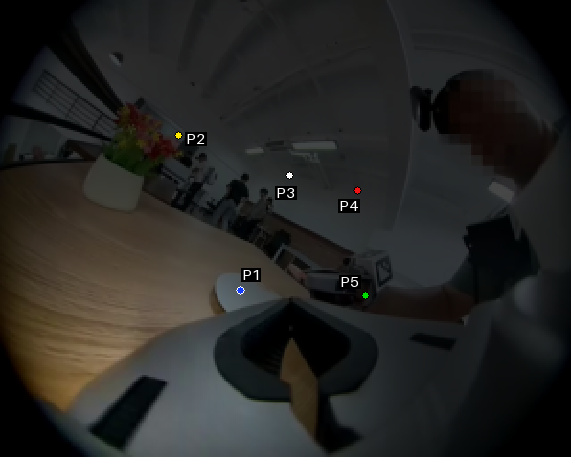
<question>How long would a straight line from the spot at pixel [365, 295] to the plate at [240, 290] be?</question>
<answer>0.23 m.</answer>
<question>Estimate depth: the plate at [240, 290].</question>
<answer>0.22 m.</answer>
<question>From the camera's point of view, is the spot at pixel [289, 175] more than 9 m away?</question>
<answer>No.</answer>
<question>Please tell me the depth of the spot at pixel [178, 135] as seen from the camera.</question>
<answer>4.10 m.</answer>
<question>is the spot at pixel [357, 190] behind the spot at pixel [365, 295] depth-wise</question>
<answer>Yes.</answer>
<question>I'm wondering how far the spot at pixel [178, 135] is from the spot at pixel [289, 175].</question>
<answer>5.21 m.</answer>
